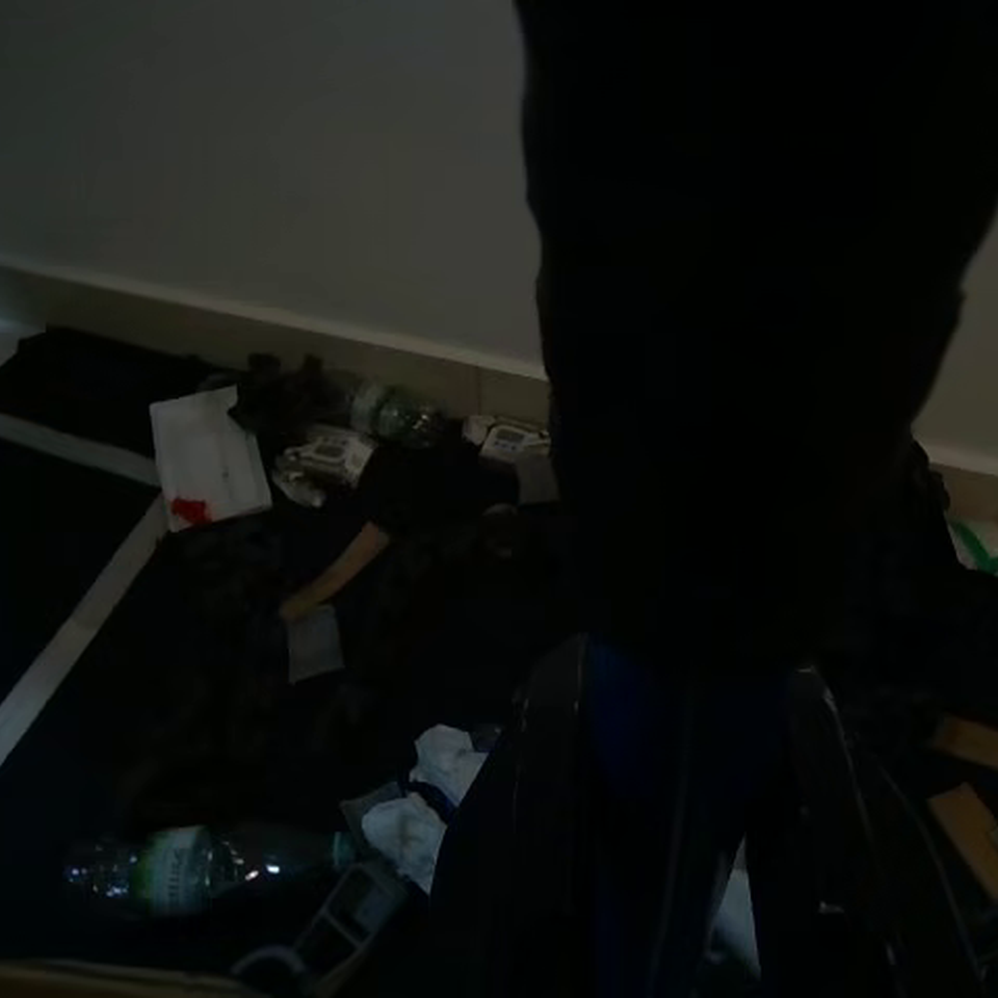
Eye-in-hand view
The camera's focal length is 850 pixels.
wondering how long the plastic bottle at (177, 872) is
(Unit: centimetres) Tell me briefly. around 20.1 centimetres
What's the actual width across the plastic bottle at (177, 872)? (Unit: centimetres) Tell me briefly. The plastic bottle at (177, 872): about 5.2 centimetres.
